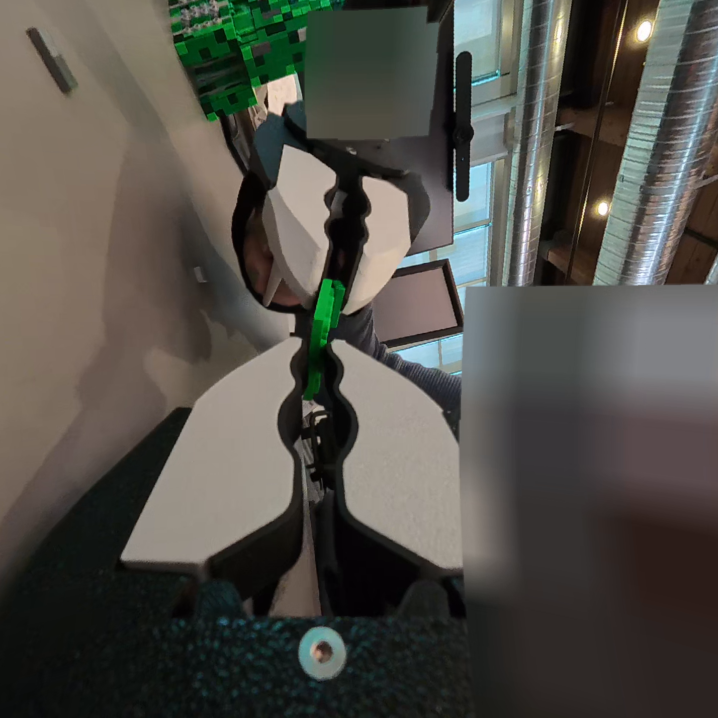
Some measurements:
depth reading for pixel [388, 203]: 194 millimeters
far object pixel [34, 92] vs pixel [262, 543]: pixel [34, 92]
distance from camera to pixel [10, 370]: 74 millimeters
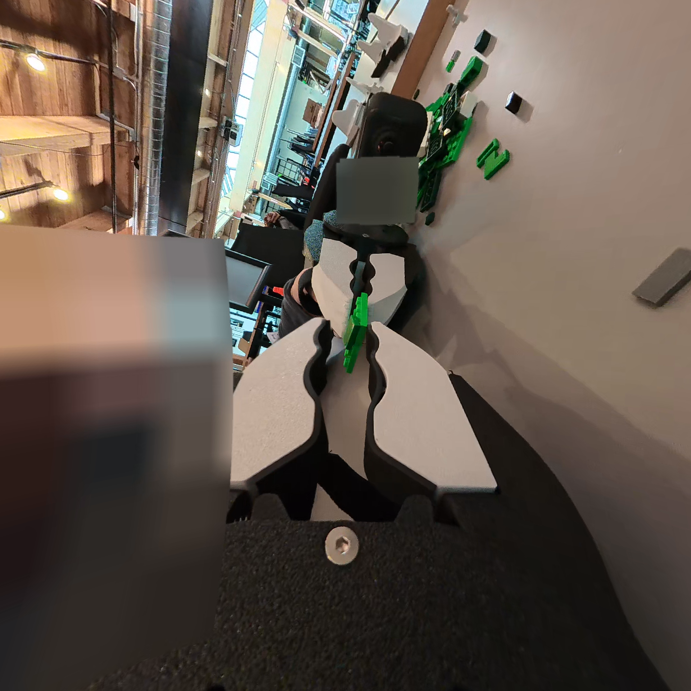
depth reading for pixel [587, 322]: 105 millimeters
far object pixel [612, 450] vs pixel [313, 229]: pixel [313, 229]
distance from camera to pixel [49, 41]: 2888 millimeters
